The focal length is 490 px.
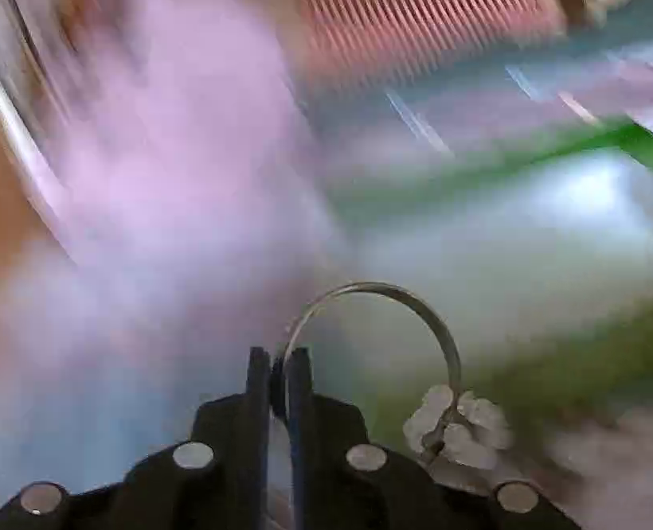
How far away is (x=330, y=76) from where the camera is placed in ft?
3.060

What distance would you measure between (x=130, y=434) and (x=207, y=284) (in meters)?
0.178

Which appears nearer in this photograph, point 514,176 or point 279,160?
point 514,176

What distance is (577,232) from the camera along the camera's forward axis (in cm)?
35.4

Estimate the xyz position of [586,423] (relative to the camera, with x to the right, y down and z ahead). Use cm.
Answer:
(14.2, 8.7, 22.9)

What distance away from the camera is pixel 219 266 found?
47.8 cm

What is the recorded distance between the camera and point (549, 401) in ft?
0.733

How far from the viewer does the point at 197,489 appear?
0.073m

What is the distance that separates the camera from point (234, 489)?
7.6cm

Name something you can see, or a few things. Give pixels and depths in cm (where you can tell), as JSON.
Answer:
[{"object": "thin silver bangle", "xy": [374, 301]}, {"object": "pale beaded charm", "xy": [459, 423]}, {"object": "green box", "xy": [553, 225], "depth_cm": 37.1}]

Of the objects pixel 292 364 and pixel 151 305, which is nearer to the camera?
pixel 292 364

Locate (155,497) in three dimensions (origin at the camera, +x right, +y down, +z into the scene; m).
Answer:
(-0.025, 0.037, 0.067)

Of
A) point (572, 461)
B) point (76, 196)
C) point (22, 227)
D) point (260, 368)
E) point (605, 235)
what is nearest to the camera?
point (260, 368)

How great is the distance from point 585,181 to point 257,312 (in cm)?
30.0

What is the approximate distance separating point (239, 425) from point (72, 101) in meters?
0.642

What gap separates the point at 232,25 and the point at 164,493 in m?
0.784

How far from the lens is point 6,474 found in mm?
304

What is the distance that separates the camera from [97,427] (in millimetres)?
329
